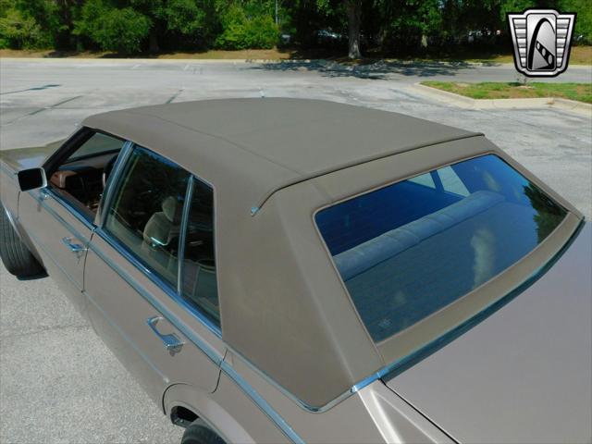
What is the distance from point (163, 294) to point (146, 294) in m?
0.12

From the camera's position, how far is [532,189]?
227cm

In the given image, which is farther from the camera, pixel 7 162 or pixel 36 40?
pixel 36 40

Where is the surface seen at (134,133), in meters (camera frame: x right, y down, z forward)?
(-0.76, -0.42, 2.16)

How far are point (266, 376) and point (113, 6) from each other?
34.1m

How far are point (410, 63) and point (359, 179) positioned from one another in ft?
93.3

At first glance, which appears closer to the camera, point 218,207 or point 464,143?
point 218,207

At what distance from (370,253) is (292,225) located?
0.42 metres

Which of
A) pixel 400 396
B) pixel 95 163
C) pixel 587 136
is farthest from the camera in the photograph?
pixel 587 136

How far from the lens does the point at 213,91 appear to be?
53.3 feet

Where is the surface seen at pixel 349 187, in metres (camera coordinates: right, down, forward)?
(0.18, -0.12, 1.57)

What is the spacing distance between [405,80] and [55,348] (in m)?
19.6

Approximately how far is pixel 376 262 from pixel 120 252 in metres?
1.23

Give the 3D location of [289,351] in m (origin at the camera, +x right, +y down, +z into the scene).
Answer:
(-0.02, 0.37, 1.32)

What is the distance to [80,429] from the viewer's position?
2.39m

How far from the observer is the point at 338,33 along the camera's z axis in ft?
109

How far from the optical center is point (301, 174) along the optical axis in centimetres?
155

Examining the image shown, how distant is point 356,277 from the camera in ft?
5.22

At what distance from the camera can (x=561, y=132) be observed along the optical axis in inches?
384

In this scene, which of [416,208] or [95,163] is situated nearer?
[416,208]

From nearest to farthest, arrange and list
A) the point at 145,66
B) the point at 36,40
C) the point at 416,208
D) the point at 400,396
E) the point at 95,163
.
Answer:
the point at 400,396 → the point at 416,208 → the point at 95,163 → the point at 145,66 → the point at 36,40

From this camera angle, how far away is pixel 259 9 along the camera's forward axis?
24.6m

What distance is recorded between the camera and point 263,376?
55.0 inches
